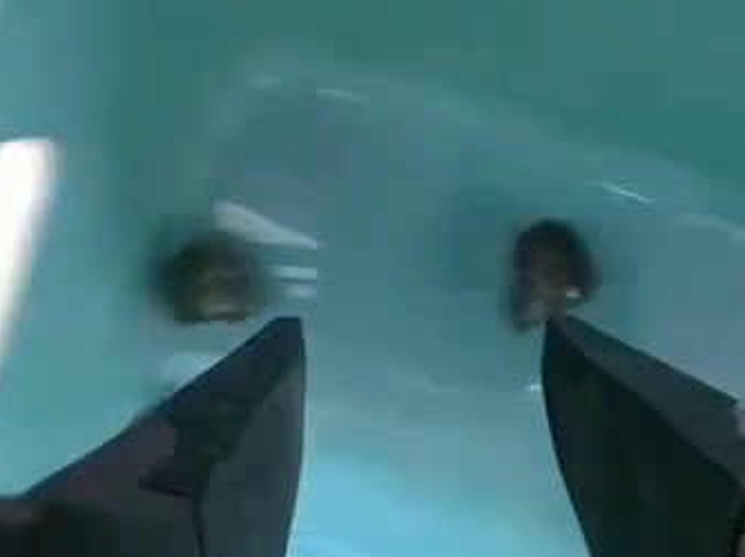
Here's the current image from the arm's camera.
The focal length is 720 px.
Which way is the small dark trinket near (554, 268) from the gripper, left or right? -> Right.
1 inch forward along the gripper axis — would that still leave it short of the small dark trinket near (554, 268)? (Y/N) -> Y.
